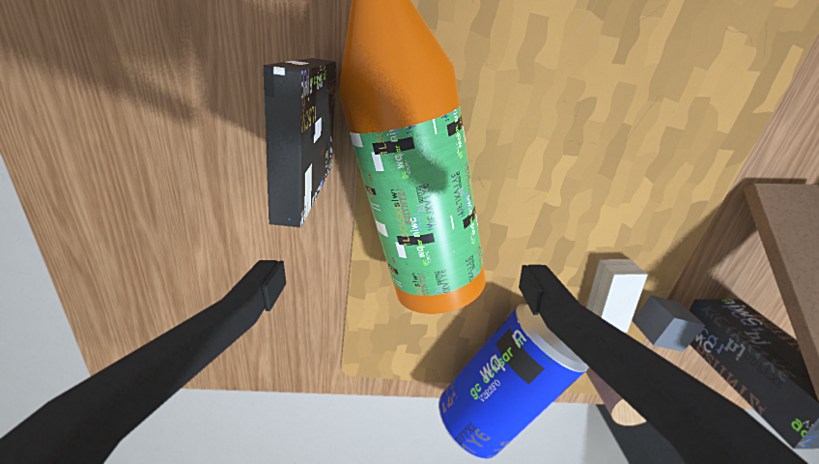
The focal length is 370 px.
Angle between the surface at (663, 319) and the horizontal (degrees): 90
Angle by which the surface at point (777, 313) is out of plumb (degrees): 90
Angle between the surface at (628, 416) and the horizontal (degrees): 0
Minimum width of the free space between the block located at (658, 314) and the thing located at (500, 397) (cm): 6.0
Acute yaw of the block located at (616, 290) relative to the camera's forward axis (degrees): 5
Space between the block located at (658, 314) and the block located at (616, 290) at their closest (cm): 2.2
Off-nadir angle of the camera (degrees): 27
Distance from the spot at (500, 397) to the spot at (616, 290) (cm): 12.1
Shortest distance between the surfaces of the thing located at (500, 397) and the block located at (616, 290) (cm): 1.7
